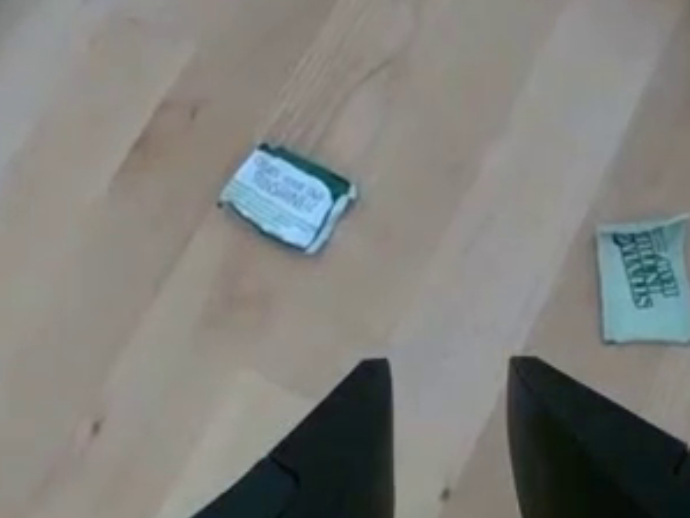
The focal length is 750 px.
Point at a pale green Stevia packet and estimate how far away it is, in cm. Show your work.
Position in the image: (288, 195)
Edges: (237, 172), (336, 222)
Size in pixels = √((336 - 237)² + (222 - 172)²) = 111 px
Real size ≈ 4.8 cm
Distance from the camera = focal length · real size / size in pixels = 750 · 4.8 / 111 = 32.4 cm
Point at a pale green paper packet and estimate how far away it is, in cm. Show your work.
Position in the image: (649, 311)
Edges: (643, 223), (651, 341)
Size in pixels = √((651 - 643)² + (341 - 223)²) = 118 px
Real size ≈ 4.7 cm
Distance from the camera = focal length · real size / size in pixels = 750 · 4.7 / 118 = 29.9 cm
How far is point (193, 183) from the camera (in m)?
0.327
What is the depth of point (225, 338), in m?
0.305
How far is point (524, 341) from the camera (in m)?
0.291
